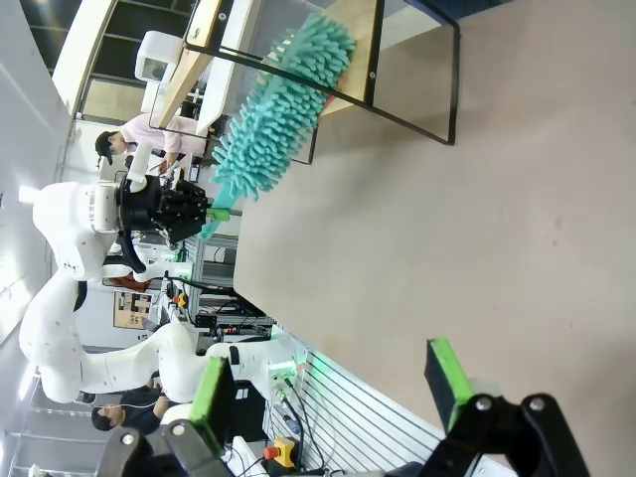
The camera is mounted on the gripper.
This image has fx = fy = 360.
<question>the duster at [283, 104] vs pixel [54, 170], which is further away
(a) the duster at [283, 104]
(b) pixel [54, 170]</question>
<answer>b</answer>
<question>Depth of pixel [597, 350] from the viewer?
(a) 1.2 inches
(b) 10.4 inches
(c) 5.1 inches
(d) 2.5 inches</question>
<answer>b</answer>
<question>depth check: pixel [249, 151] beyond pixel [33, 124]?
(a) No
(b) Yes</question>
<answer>a</answer>
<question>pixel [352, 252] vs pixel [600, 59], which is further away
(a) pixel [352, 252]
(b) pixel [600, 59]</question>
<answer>a</answer>
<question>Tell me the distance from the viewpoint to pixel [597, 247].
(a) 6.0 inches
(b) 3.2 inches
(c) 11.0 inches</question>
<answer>c</answer>
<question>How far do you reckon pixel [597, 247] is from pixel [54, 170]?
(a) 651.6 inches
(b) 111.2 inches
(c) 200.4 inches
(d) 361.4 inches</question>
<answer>c</answer>
